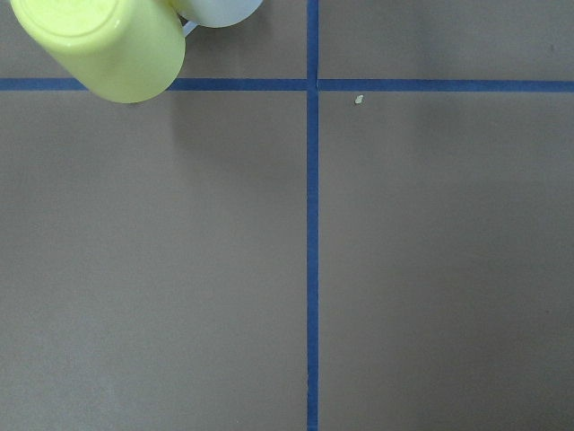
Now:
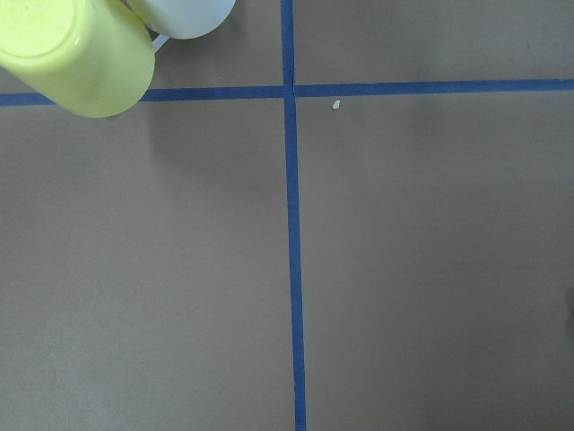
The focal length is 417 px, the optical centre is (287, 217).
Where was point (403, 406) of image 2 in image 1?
[414, 403]
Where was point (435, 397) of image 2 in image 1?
[447, 395]
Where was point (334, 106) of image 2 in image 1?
[357, 101]
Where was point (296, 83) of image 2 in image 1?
[319, 77]
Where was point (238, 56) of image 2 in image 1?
[262, 48]
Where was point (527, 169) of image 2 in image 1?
[547, 170]
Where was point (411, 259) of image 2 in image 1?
[428, 257]
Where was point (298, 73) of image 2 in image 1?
[321, 66]
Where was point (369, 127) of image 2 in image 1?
[390, 123]
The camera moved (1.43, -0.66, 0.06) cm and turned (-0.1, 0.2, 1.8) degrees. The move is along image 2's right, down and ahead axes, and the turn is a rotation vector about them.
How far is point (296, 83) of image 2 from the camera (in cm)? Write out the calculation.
In image 1: (319, 77)
Lens distortion: small
Without the rotation = (319, 77) rotated by (0.1, -0.2, -1.8) degrees = (313, 75)
Shift in x = 313 − 296 = 17 px
Pixels from centre = 313 − 287 = 26 px
Depth = (focal length × move right − pixels from centre × move ahead) / shift = (417 × 1.43 − 26 × 0.06) / 17 = (596.31 − 1.56) / 17 = 594.75 / 17 = 35.0 cm
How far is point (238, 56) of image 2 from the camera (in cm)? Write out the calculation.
In image 1: (262, 48)
Lens distortion: small
Without the rotation = (262, 48) rotated by (0.1, -0.2, -1.8) degrees = (255, 48)
Shift in x = 255 − 238 = 17 px
Pixels from centre = 255 − 287 = -32 px
Depth = (focal length × move right − pixels from centre × move ahead) / shift = (417 × 1.43 − (-32) × 0.06) / 17 = (596.31 − (-1.92)) / 17 = 598.23 / 17 = 35.2 cm
